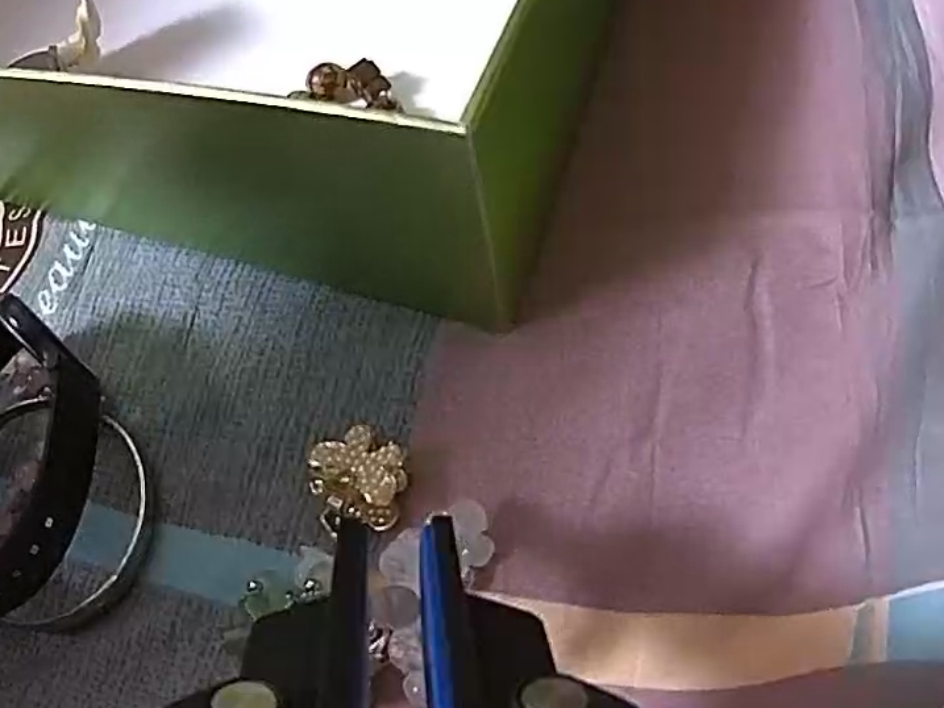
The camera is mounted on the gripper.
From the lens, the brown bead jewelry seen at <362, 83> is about 0.22 meters away.
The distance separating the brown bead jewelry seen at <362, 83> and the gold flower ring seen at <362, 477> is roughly 0.11 meters.
